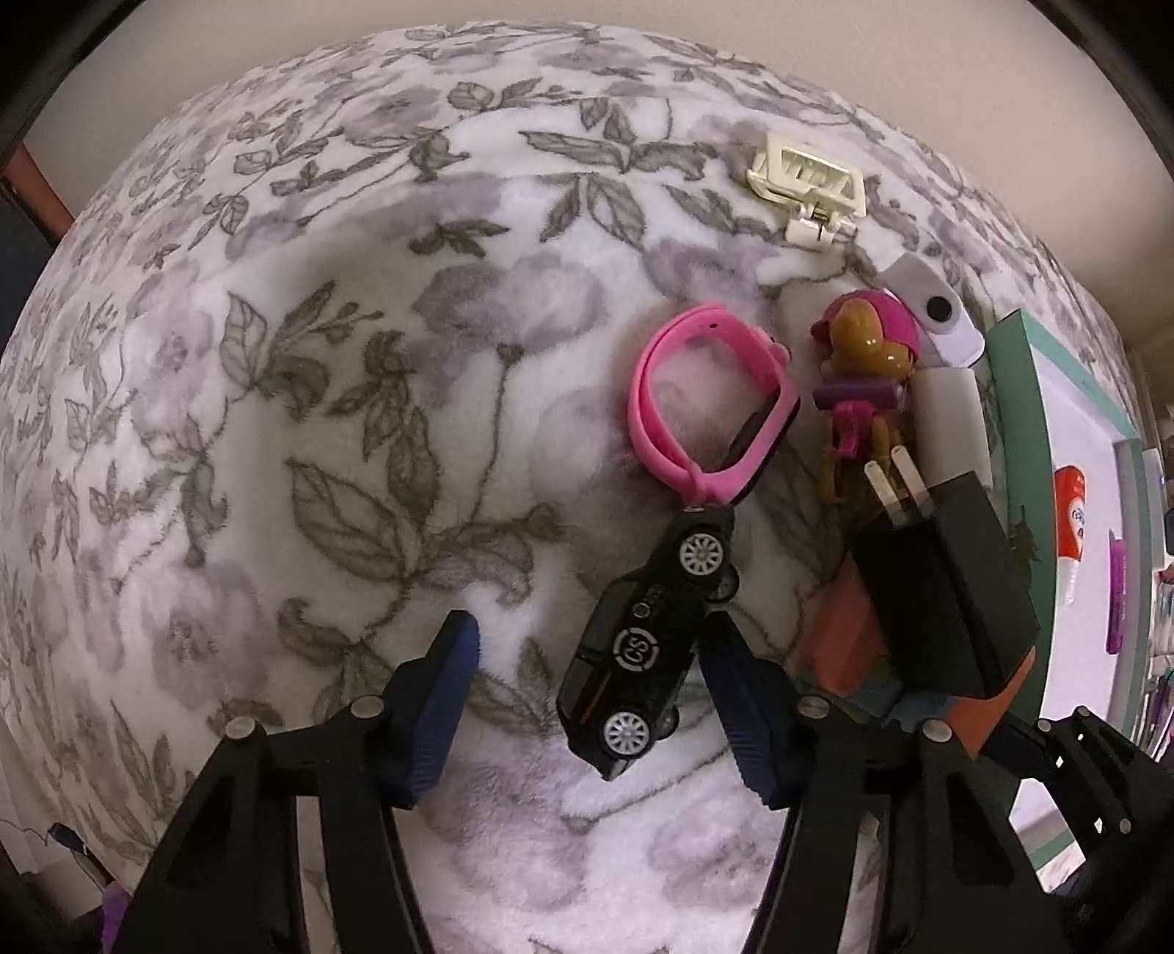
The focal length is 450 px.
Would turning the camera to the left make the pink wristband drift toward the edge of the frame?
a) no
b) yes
b)

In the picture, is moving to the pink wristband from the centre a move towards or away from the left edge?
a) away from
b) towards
a)

